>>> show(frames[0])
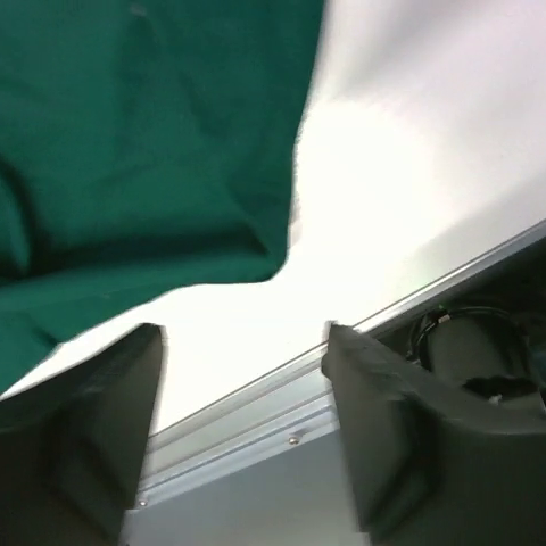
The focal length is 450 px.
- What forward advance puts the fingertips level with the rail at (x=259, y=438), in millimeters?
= 66
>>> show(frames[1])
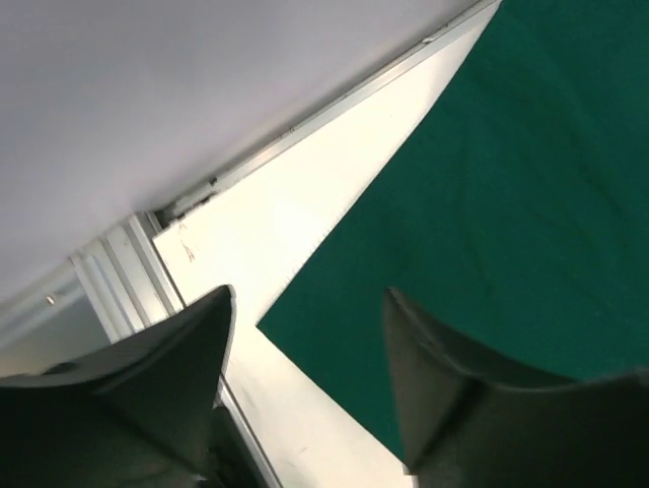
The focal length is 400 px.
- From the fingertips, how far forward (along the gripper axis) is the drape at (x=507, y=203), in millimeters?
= 128
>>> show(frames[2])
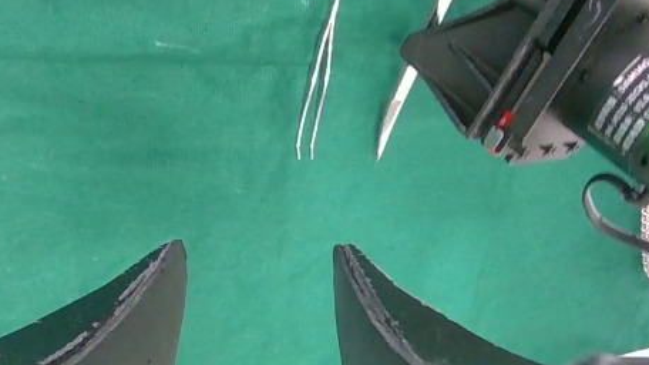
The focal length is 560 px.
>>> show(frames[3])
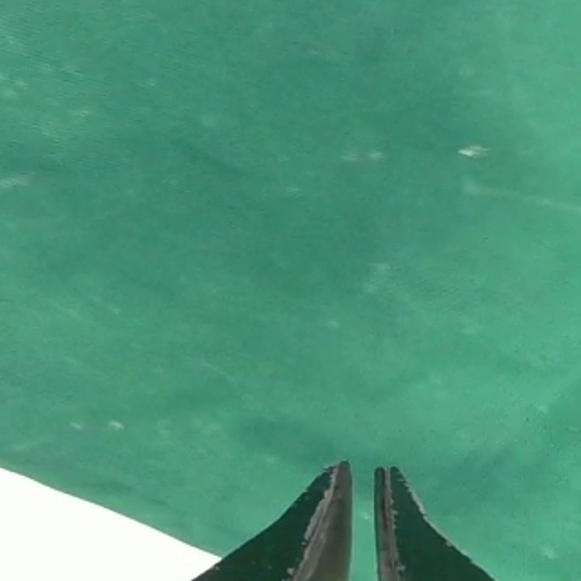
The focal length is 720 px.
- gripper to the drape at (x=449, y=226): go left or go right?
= right
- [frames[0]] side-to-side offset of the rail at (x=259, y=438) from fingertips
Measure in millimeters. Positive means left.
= -16
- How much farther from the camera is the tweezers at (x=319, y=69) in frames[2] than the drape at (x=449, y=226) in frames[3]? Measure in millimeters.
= 134
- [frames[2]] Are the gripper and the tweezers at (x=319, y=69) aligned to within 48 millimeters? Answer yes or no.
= No.
